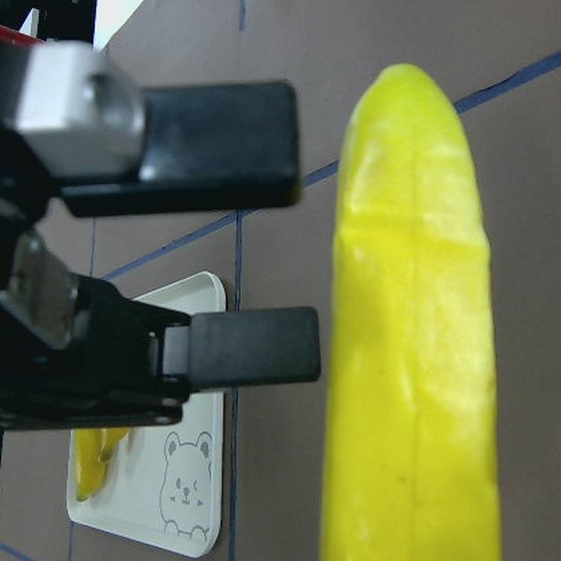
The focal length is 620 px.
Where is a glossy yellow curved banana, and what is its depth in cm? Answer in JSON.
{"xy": [410, 534], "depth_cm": 10.6}
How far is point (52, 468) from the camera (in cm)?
91.0
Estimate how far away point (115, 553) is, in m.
0.709
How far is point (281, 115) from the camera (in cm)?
13.2
